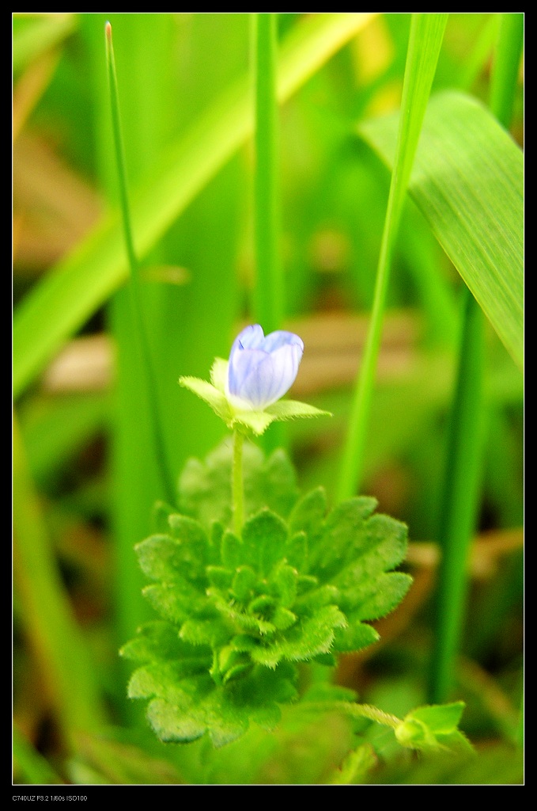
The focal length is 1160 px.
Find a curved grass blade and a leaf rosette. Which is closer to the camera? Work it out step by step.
Curved grass blade: at (159, 200), depth ≈ 12.4 cm
Leaf rosette: at (258, 611), depth ≈ 9.7 cm
Comparison: 9.7 < 12.4
Answer: leaf rosette
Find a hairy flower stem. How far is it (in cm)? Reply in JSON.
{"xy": [237, 482], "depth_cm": 9.6}
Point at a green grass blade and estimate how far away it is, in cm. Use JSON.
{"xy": [463, 448], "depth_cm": 12.0}
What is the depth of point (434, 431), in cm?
16.0
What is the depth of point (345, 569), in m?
0.10
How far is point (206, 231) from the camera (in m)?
0.14
